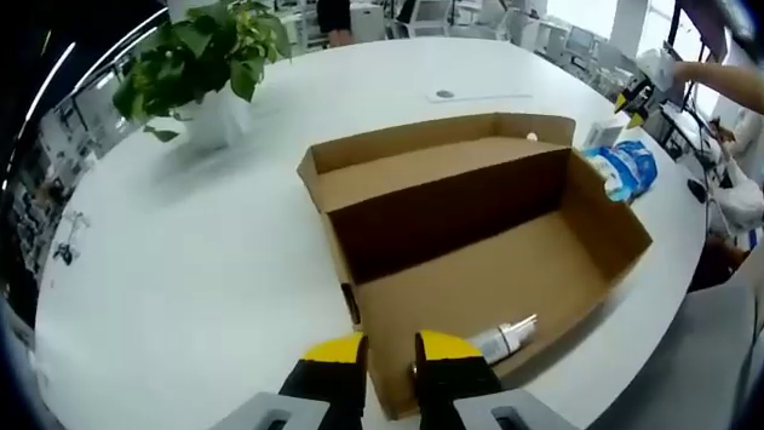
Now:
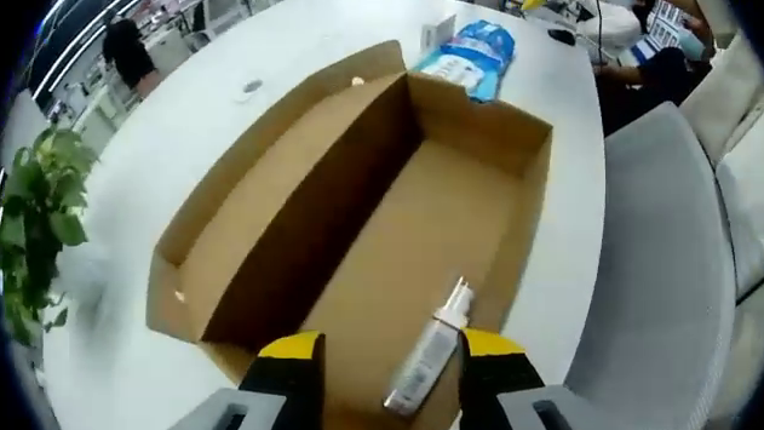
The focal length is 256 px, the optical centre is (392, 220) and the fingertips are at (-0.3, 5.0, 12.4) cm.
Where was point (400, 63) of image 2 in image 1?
[569, 139]
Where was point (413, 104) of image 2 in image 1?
[563, 175]
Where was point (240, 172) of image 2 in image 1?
[409, 146]
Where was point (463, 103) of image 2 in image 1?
[599, 192]
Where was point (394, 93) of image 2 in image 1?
[555, 157]
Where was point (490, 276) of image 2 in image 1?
[554, 327]
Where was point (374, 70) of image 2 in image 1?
[548, 135]
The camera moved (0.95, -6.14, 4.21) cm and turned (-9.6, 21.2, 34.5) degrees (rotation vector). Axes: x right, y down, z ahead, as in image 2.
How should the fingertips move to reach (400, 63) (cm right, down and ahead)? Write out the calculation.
Same point in image 1: (569, 139)
Lens distortion: too large to triangulate
Depth ~ 22.6 cm
Right of the camera ~ 0.8 cm
Down from the camera ~ -16.0 cm
Offset = (right, down, depth) - fingertips = (0.8, -16.0, 22.6) - (-0.3, 5.0, 12.4) = (1.1, -21.0, 10.2) cm
Would closing now pinch that exact spot? no
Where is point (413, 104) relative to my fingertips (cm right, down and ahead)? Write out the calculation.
Same point in image 1: (563, 175)
Lens distortion: too large to triangulate
Depth ~ 25.5 cm
Right of the camera ~ 2.3 cm
Down from the camera ~ -12.4 cm
Offset = (right, down, depth) - fingertips = (2.3, -12.4, 25.5) - (-0.3, 5.0, 12.4) = (2.6, -17.4, 13.1) cm
Would closing now pinch that exact spot? no
